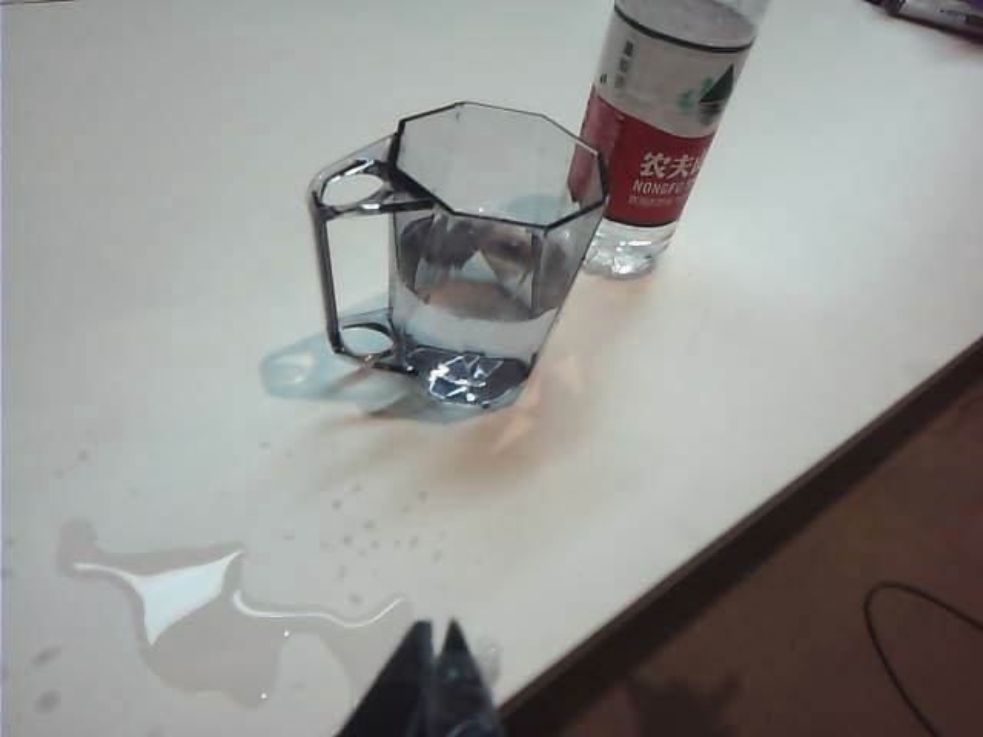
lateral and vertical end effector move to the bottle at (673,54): right: 8.0 centimeters / up: 5.2 centimeters
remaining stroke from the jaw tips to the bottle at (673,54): 26.7 centimeters
